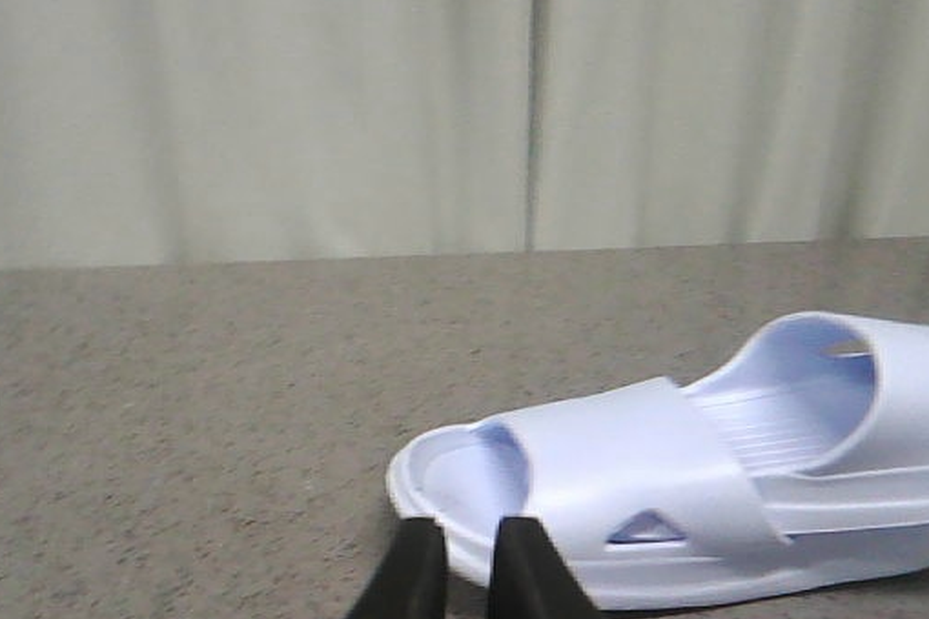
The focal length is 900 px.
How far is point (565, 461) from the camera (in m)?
0.329
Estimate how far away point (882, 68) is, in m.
0.726
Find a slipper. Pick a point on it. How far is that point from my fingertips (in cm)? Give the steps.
Where the fingertips would meet: at (467, 581), depth ≈ 11.6 cm
Slipper: at (824, 461), depth ≈ 32.2 cm
Forward = object depth - fingertip depth = 32.2 - 11.6 = 20.6 cm
Right of the fingertips ≈ 12.6 cm
Down from the fingertips ≈ 1.5 cm
Straight-line distance = √(forward² + right² + down²) = √(20.6² + 12.6² + 1.5²) = 24.2 cm
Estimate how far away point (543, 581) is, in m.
0.095
